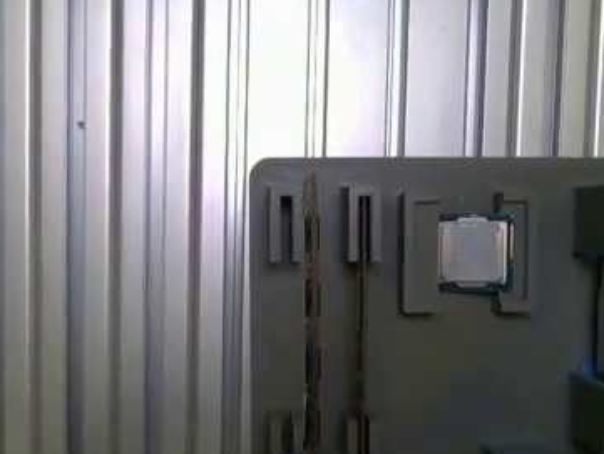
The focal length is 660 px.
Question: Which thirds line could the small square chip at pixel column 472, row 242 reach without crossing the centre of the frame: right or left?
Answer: right

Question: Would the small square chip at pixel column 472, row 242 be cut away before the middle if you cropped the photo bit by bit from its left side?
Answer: no

